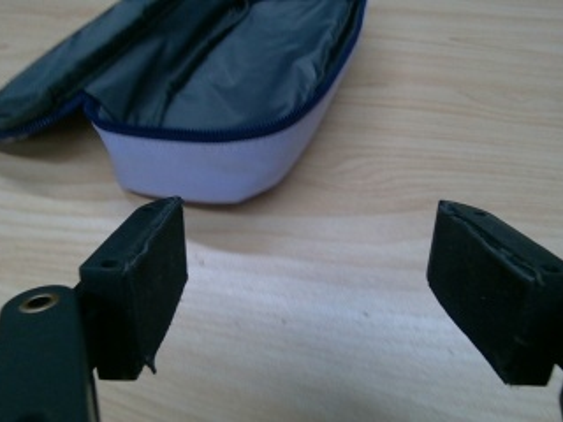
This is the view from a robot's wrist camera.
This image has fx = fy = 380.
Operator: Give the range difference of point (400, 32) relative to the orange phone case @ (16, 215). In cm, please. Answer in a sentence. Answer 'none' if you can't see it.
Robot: none
Operator: How much distance separates the camera from the case @ (212, 87) (cm)? Tell me briefly. Answer 'none' if you can't see it.
Robot: Somewhere near 24.5 cm.
